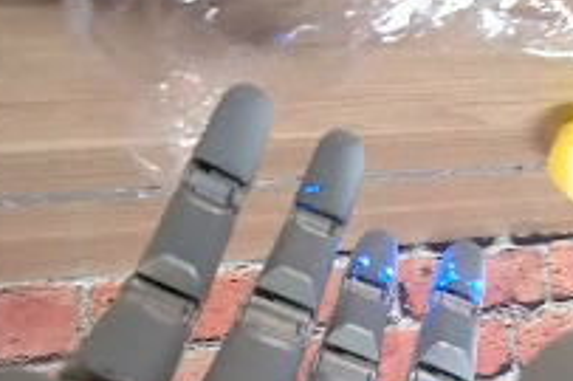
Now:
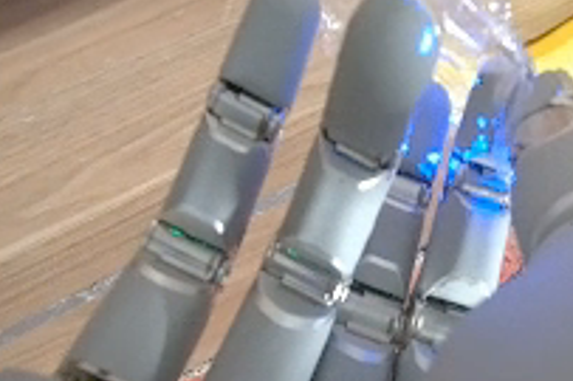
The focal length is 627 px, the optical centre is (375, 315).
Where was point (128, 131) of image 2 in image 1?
[290, 94]
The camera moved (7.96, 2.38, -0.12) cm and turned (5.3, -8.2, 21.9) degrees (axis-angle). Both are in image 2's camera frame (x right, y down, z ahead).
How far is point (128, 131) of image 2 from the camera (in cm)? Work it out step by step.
Match in image 1: (290, 94)
Lens distortion: small, but non-square pixels can throw off triangulation
Estimated depth: about 25.6 cm
